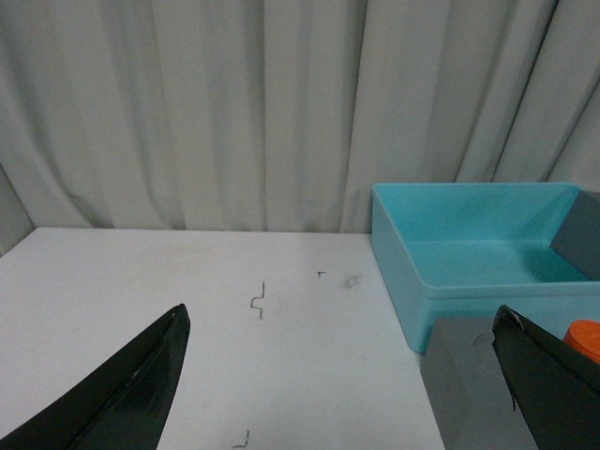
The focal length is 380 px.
Q: Does the point at column 318, row 276 or the point at column 392, row 35 sit farther from the camera? Tell me briefly.
A: The more distant is the point at column 318, row 276.
Q: From the camera, how far is the point at column 278, row 337? Tell me briefly.
A: The depth is 16.9 inches.
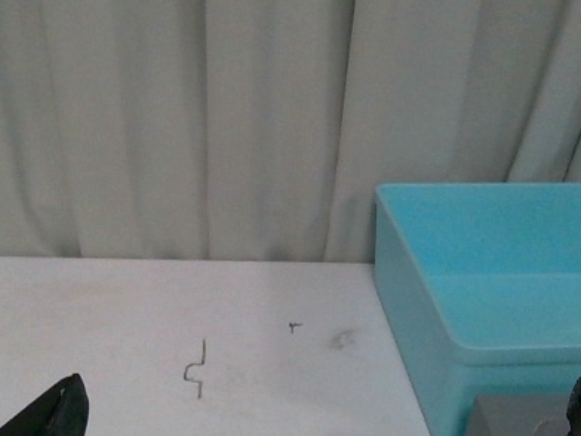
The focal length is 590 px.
Q: Does the point at column 325, row 65 or the point at column 555, row 273 sit farther from the camera? Tell me briefly.
A: The more distant is the point at column 555, row 273.
Q: From the camera, how far is the point at column 12, row 64? Tell me briefly.
A: The depth is 19.9 inches.
